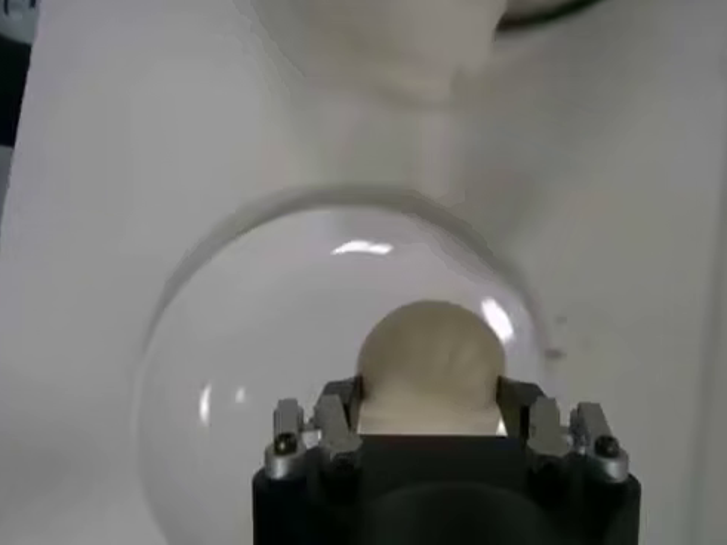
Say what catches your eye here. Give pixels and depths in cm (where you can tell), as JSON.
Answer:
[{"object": "plate", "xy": [225, 385], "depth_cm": 38.3}, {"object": "round bun", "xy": [428, 366]}]

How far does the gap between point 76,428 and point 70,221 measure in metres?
0.158

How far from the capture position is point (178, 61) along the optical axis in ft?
1.295

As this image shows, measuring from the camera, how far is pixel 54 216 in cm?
38.8

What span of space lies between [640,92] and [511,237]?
0.184m

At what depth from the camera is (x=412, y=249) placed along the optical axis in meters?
0.389

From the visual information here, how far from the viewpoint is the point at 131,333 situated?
0.390 metres

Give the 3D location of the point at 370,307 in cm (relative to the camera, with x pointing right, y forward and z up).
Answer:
(0.7, 39.2, -2.8)

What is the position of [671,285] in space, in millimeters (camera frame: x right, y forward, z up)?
(284, 422, -12)

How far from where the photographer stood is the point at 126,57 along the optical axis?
1.288 feet

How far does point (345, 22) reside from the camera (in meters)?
0.401

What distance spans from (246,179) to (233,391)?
0.546 ft

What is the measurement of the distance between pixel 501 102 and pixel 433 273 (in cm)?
16.1

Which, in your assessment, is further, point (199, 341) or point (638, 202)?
point (638, 202)

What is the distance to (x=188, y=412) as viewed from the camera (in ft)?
1.244

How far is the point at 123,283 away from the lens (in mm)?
390
